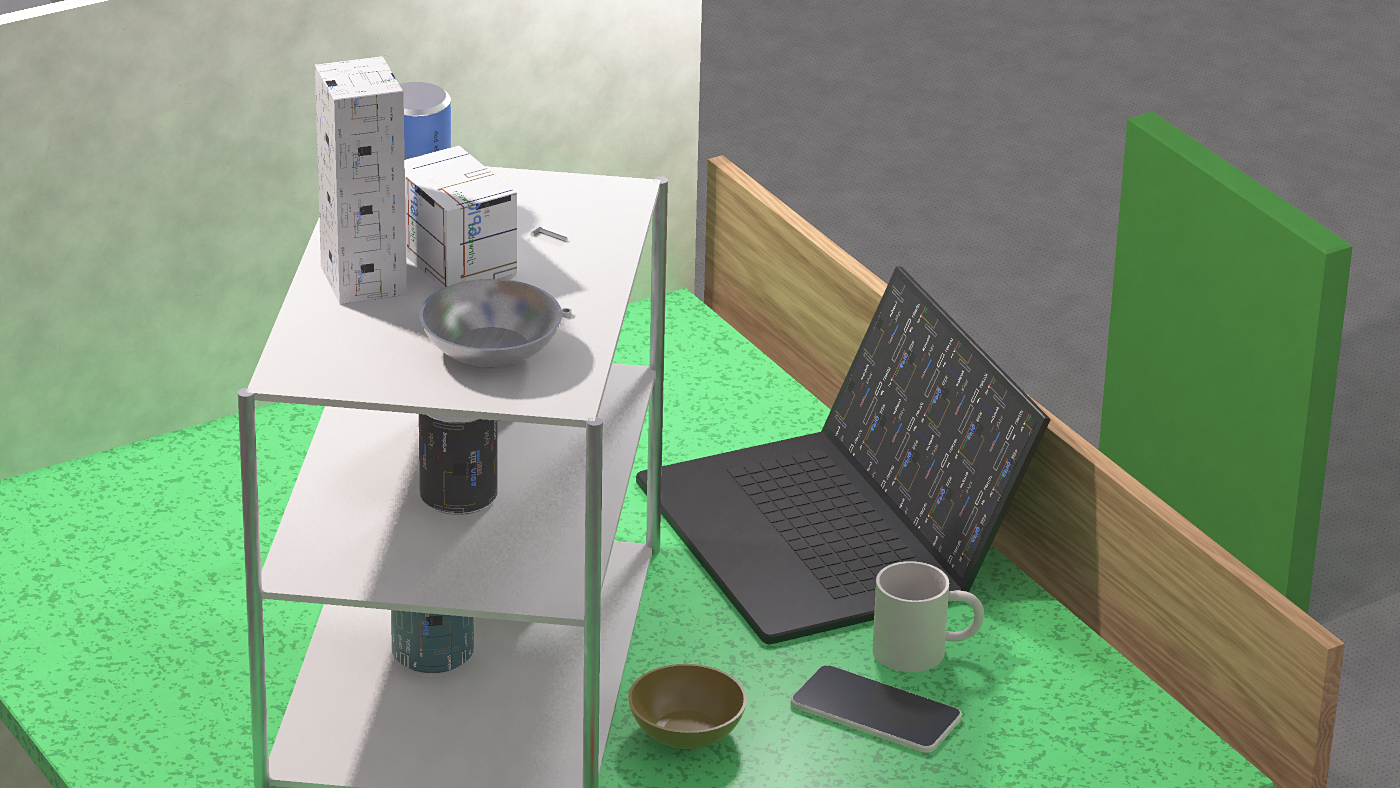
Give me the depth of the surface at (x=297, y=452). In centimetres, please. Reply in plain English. It's 435 centimetres away.
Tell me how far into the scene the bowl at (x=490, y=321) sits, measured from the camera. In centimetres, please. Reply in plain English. About 372 centimetres.
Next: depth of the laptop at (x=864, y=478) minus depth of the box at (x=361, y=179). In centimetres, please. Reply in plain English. by 61 centimetres
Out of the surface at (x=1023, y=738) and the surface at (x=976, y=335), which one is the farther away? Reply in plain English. The surface at (x=976, y=335) is more distant.
